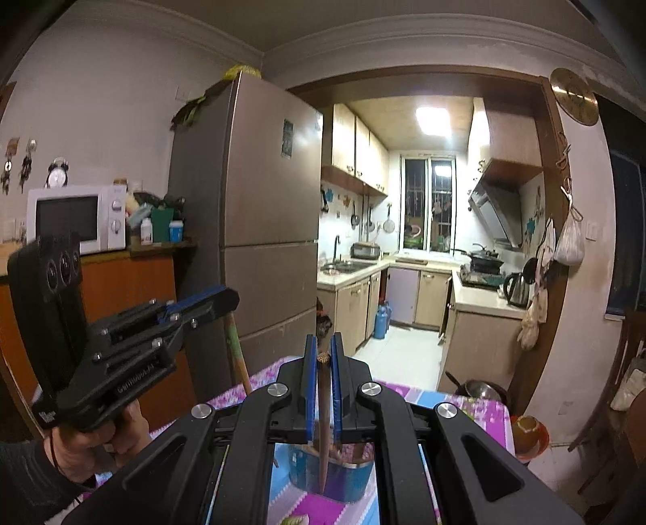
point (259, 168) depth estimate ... 0.872m
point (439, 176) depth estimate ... 2.968m
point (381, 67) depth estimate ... 1.023m
